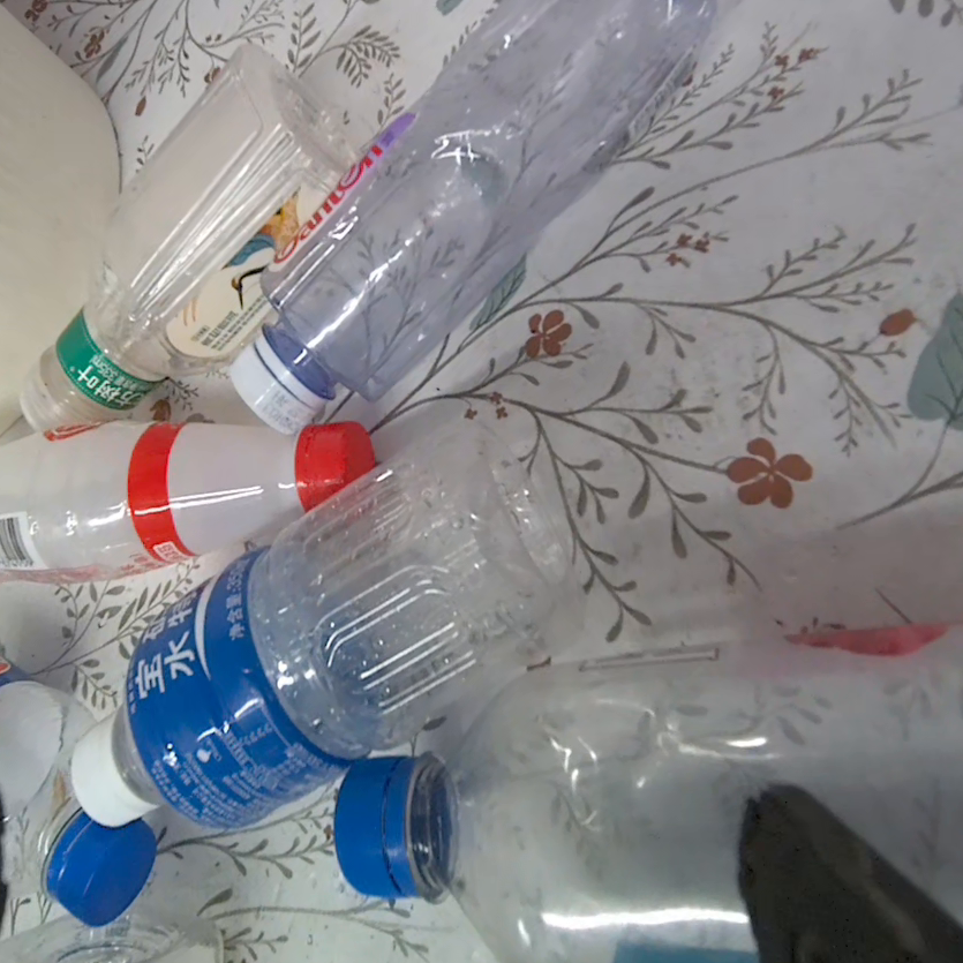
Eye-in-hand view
After a 90-degree clockwise rotation of the image, is the blue cap at column 105, row 857 positioned below or above the blue-capped bottle at column 566, row 69? Answer: above
The arm nudges the blue-capped bottle at column 566, row 69 directly toward the blue cap at column 105, row 857. In which image direction does the blue-capped bottle at column 566, row 69 move, left or right? Answer: left
